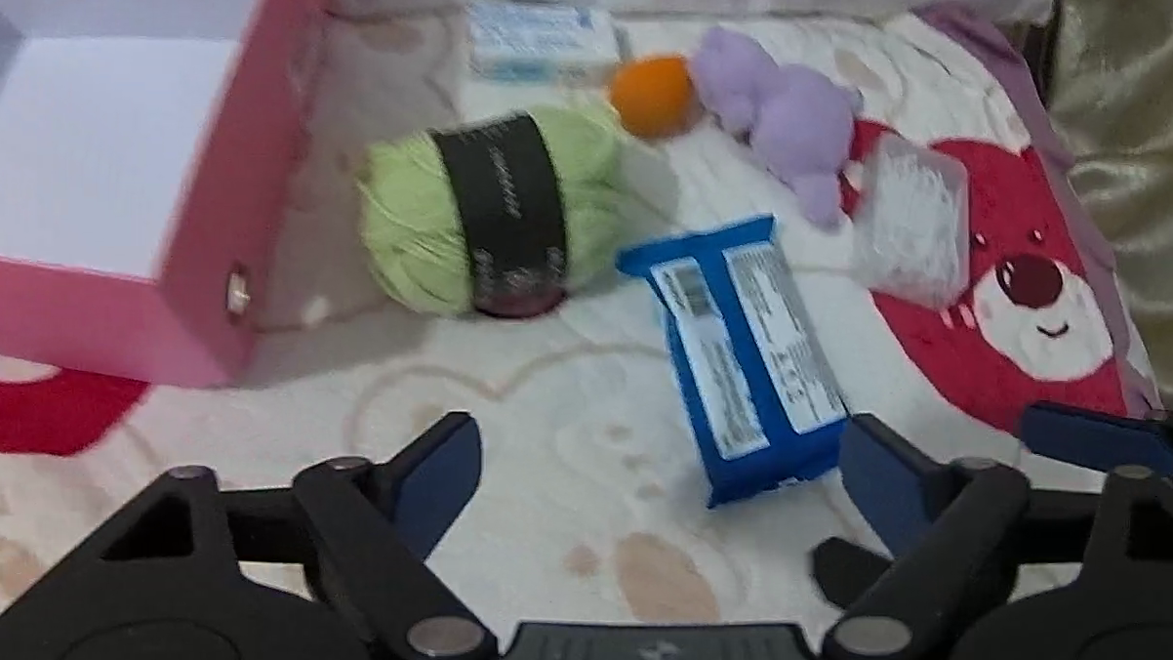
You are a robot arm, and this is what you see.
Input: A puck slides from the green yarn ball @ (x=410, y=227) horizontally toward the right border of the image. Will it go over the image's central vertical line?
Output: yes
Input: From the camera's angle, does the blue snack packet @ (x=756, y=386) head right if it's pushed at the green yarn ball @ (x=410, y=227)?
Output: no
